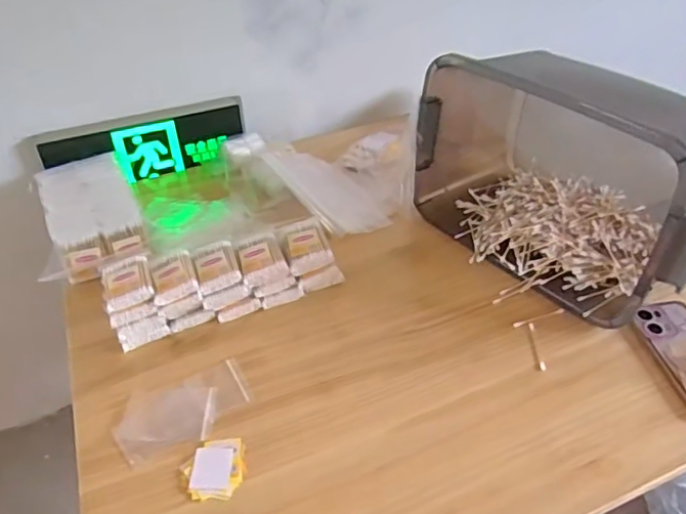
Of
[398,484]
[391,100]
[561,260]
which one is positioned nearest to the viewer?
[398,484]

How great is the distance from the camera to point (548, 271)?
770 mm

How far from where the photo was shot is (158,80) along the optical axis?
108.7cm

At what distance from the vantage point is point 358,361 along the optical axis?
27.62 inches

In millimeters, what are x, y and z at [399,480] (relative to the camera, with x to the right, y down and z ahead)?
(58, 227, 587)

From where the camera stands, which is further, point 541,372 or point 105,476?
point 541,372

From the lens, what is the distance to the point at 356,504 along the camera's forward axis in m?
0.576

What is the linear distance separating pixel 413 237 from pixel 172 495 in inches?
18.38

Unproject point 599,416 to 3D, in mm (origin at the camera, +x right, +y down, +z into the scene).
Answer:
(276, 172, 623)

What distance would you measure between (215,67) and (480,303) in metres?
0.627

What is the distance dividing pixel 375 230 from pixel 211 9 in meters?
0.476

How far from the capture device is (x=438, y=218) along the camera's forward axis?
881 millimetres

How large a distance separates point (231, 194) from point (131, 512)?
0.510 meters

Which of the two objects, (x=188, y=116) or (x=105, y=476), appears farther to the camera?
(x=188, y=116)

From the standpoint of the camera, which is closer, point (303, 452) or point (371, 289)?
point (303, 452)

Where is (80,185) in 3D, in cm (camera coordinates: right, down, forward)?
(-40.2, -10.9, 88.5)

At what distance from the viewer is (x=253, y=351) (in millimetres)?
716

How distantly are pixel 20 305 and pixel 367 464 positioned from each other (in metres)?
1.367

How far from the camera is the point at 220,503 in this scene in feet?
1.866

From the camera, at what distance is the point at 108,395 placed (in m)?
0.663

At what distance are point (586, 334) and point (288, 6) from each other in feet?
2.318

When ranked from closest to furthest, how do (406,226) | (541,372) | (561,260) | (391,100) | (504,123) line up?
(541,372) → (561,260) → (406,226) → (504,123) → (391,100)

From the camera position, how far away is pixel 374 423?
0.633m
